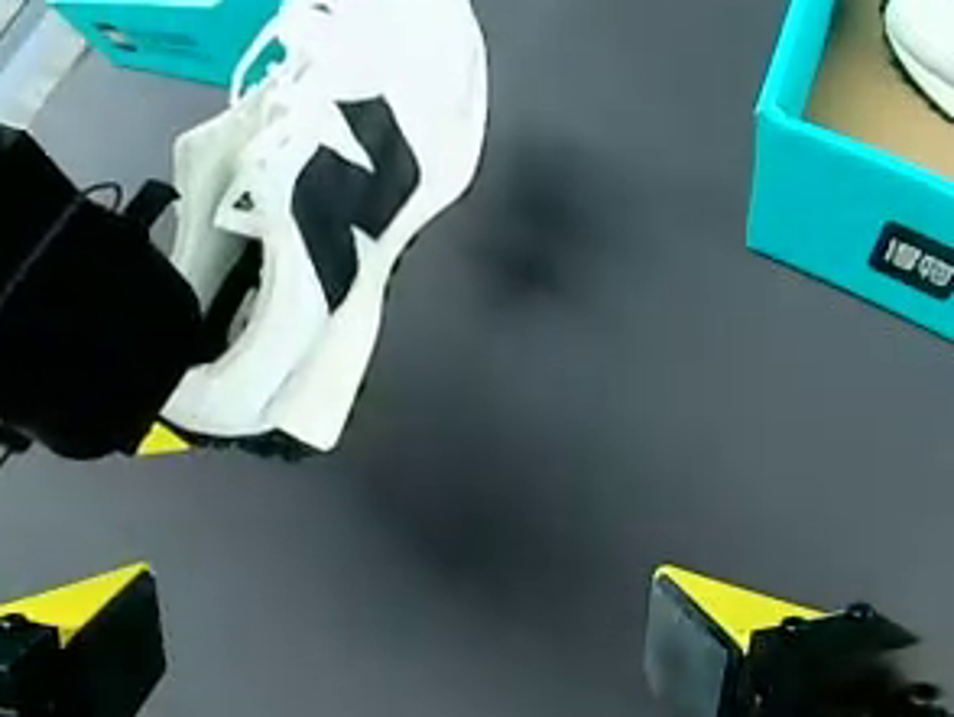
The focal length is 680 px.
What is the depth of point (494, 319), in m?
0.464
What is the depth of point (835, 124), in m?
0.405
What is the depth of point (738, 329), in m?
0.396
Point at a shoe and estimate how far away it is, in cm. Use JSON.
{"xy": [332, 157], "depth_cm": 30.7}
